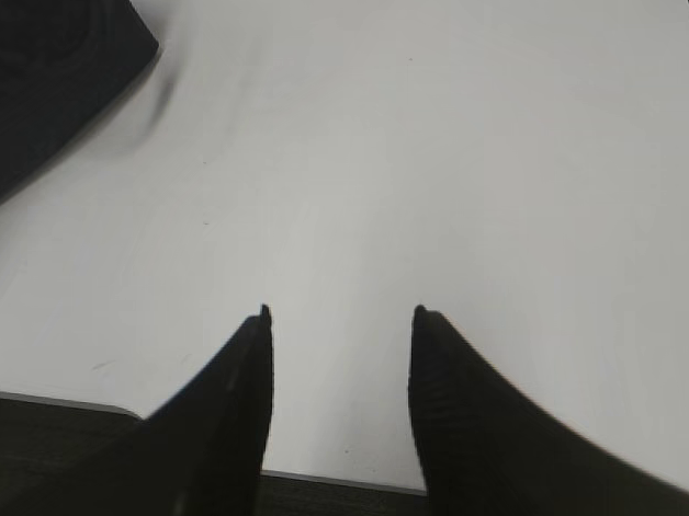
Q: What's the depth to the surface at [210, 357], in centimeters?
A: Approximately 35.2 centimeters.
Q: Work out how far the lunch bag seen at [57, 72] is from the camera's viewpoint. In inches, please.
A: That's 15.5 inches.
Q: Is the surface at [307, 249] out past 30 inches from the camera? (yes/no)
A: No.
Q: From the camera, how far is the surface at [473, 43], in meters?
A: I'd estimate 0.524 meters.
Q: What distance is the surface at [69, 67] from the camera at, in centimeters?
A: It's about 40.1 centimeters away.
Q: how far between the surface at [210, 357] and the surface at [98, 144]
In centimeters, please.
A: My estimate is 22.5 centimeters.
